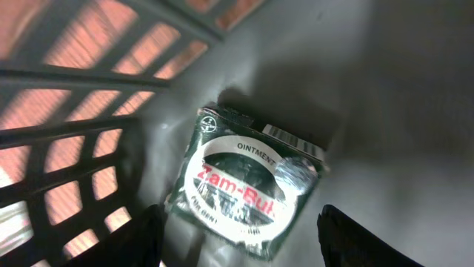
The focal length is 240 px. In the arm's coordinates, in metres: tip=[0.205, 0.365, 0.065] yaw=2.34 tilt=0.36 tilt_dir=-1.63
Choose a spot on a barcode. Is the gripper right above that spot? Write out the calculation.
Barcode: at (304, 145)
Where the gripper would land: (248, 195)
Offset right in the picture ≈ 0.024 m
Offset up in the picture ≈ 0.024 m
Picture right, in the arm's axes = (cos(yaw), sin(yaw)) = (cos(2.34), sin(2.34)) = (-0.696, 0.718)
Picture up, in the arm's axes = (-sin(yaw), cos(yaw)) = (-0.718, -0.696)
Move = offset right × picture right + offset up × picture up = 0.024 × (-0.696, 0.718) + 0.024 × (-0.718, -0.696) = (-0.034, 0.001) m
Target = tip + move = (0.205, 0.365) + (-0.034, 0.001) = (0.171, 0.366) m
Length of the move = √((-0.034)² + 0.001²) = 0.034 m
Lined up (within 0.02 m)? 0.034 ≥ 0.02, so no
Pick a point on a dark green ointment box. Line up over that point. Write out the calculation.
Dark green ointment box: at (252, 169)
Where the gripper would land: (248, 195)
Offset right in the picture ≈ 0.002 m
Offset up in the picture ≈ 0.013 m
Picture right, in the arm's axes = (cos(yaw), sin(yaw)) = (cos(2.34), sin(2.34)) = (-0.696, 0.718)
Picture up, in the arm's axes = (-sin(yaw), cos(yaw)) = (-0.718, -0.696)
Move = offset right × picture right + offset up × picture up = 0.002 × (-0.696, 0.718) + 0.013 × (-0.718, -0.696) = (-0.011, -0.008) m
Target = tip + move = (0.205, 0.365) + (-0.011, -0.008) = (0.194, 0.357) m
Length of the move = √((-0.011)² + (-0.008)²) = 0.014 m
Lined up to begin with (within 0.02 m)? 0.014 < 0.02, so yes
